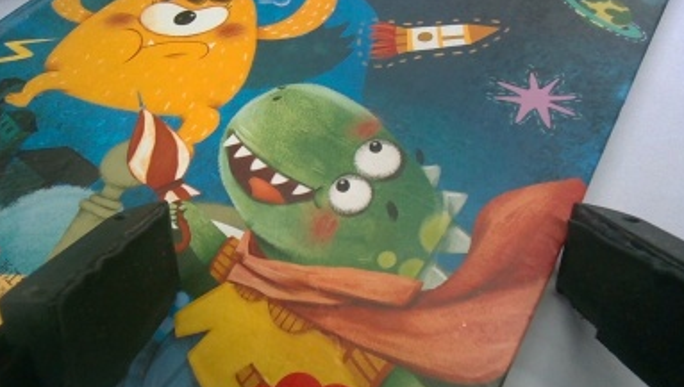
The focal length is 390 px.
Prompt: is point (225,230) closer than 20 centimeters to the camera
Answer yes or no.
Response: yes

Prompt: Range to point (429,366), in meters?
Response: The camera is 0.074 meters from point (429,366).

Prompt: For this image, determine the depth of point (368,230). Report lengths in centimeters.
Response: I'd say 9.1 centimeters.

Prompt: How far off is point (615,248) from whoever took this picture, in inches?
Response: About 2.8 inches.

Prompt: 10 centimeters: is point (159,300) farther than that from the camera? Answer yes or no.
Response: no

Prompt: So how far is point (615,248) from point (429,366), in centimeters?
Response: It comes to 4.0 centimeters.

